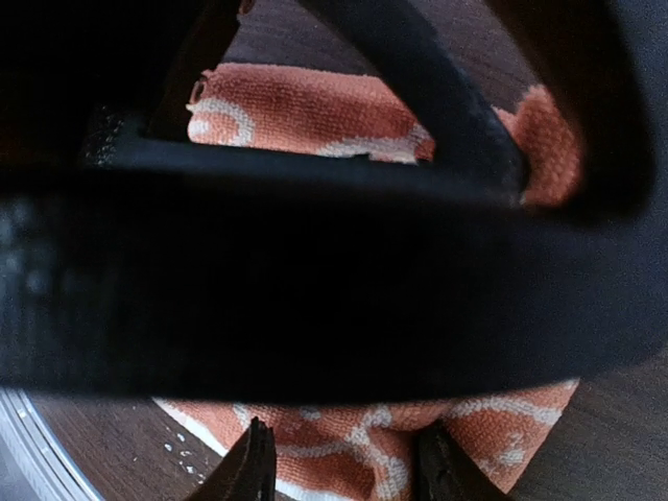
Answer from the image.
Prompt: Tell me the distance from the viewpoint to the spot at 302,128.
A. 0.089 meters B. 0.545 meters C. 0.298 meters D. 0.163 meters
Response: A

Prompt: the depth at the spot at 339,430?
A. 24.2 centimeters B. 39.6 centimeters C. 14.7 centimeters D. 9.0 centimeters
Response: D

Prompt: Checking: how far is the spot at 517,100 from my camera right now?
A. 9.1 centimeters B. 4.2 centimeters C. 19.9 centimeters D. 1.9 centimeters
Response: A

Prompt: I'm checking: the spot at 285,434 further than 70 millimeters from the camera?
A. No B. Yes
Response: B

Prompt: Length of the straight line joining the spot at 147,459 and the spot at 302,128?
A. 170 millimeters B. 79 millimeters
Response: A

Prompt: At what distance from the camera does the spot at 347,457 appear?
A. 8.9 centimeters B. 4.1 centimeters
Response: A

